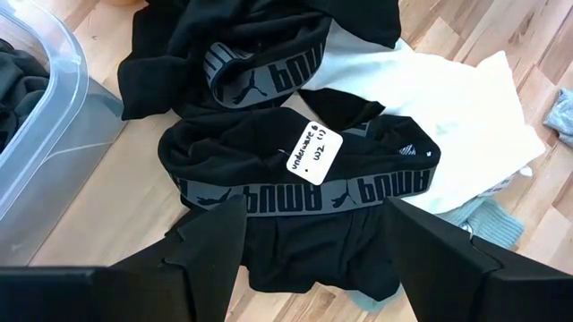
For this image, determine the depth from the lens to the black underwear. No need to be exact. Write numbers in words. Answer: Twenty-six centimetres.
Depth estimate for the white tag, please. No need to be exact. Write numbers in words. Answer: Twenty-six centimetres.
